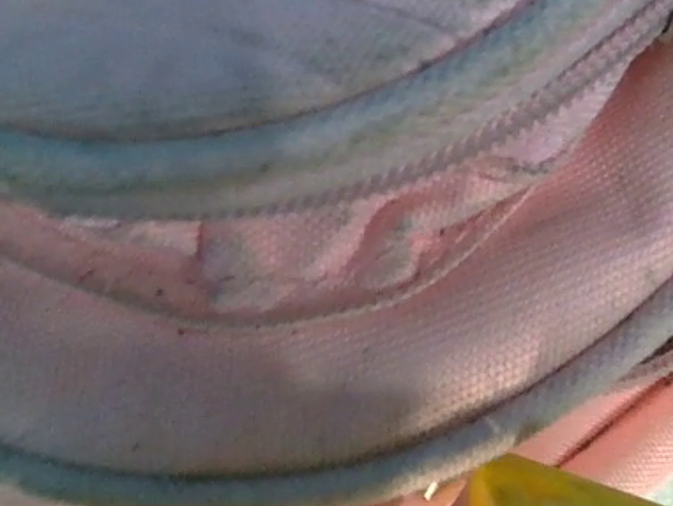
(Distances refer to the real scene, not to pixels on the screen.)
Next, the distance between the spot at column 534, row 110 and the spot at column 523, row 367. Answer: 27 mm.
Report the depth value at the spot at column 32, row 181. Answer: 66 mm.
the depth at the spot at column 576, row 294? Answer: 73 mm.
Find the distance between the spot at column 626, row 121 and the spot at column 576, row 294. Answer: 22 mm.
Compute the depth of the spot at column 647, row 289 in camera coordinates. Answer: 74 mm.
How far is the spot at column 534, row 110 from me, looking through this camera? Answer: 69 mm.
